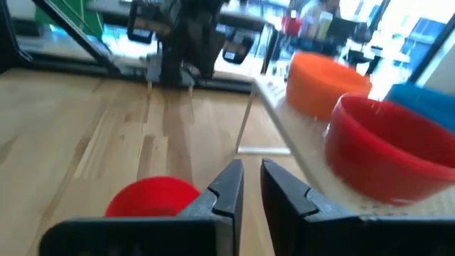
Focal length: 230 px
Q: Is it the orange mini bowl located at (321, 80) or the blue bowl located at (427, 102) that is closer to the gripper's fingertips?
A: orange mini bowl
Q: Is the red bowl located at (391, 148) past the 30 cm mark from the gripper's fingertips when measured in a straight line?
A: No
